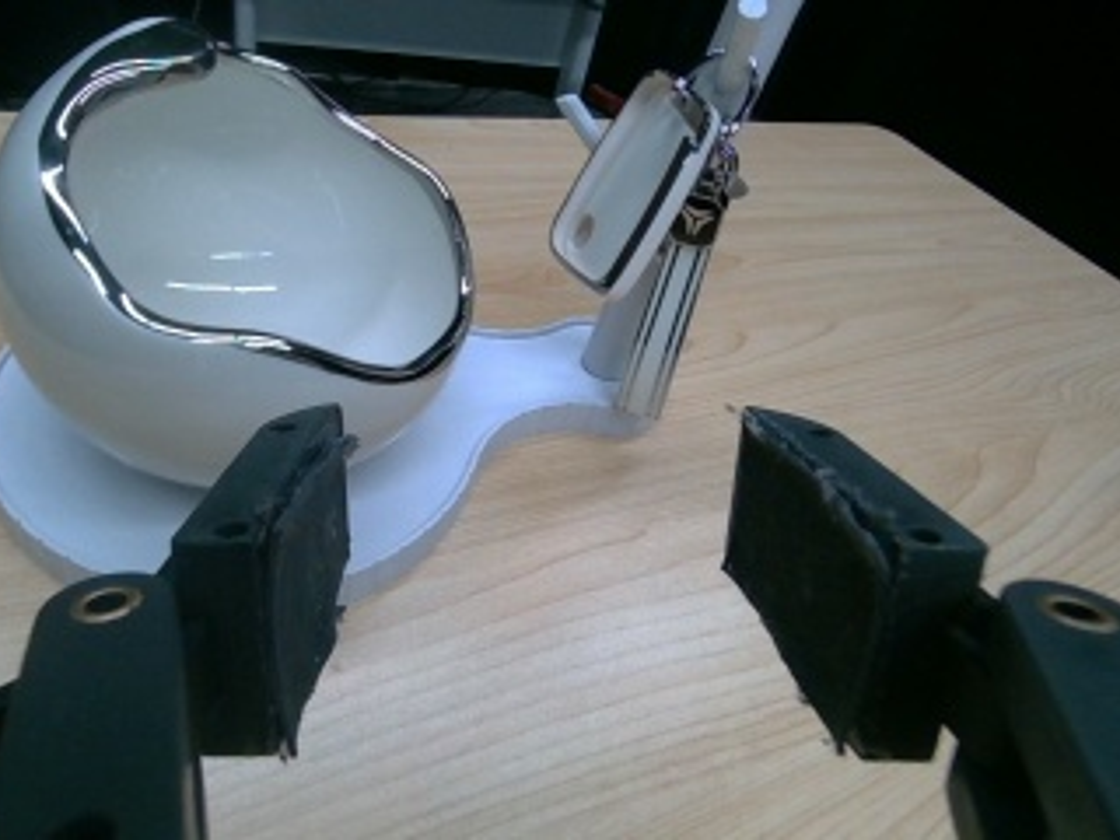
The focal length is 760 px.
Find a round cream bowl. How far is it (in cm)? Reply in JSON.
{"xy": [229, 243], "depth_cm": 26.0}
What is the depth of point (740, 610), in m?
0.26
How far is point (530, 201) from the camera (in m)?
0.44
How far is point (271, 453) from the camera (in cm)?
8.7
